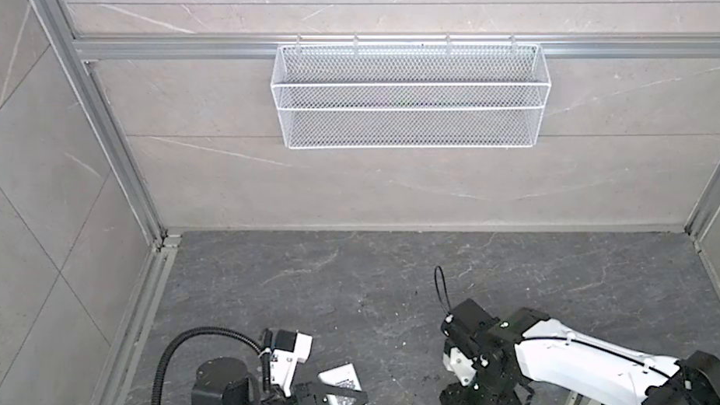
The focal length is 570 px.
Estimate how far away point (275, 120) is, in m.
0.906
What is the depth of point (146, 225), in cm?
121.8
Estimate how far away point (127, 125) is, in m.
1.071
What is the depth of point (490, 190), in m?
1.186
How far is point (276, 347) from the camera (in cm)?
73.6
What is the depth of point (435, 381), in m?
0.995
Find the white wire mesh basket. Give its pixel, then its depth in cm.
(356, 82), 93.5 cm
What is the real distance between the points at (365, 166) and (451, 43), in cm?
31.7
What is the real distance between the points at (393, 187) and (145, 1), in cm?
54.0
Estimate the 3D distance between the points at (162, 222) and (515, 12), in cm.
84.0
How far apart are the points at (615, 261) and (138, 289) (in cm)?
100.2
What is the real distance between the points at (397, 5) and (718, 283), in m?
0.872
